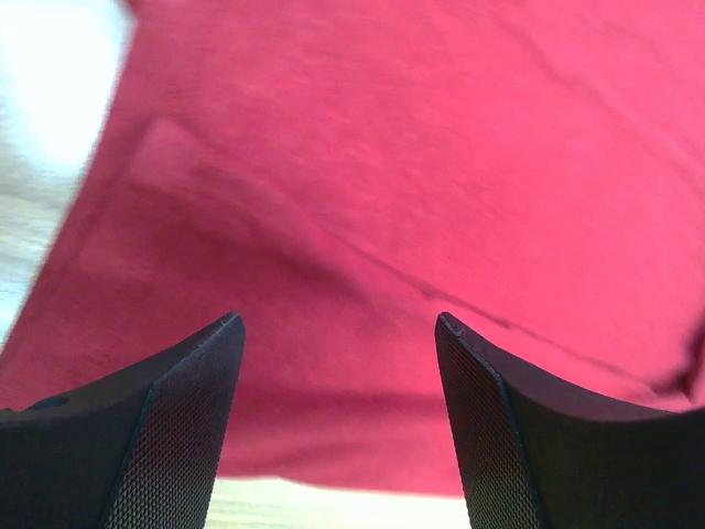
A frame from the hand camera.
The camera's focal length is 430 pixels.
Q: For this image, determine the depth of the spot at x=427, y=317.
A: Depth: 8.7 inches.
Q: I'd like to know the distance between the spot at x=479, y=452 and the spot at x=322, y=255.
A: About 4.5 inches apart.
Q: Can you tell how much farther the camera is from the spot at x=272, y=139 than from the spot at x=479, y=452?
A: Just about 3.0 inches.
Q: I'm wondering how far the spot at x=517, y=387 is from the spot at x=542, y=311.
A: Around 7.6 inches, point to point.
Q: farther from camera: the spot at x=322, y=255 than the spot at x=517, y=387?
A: Yes
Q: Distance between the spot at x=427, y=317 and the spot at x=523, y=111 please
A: I get 4.7 inches.
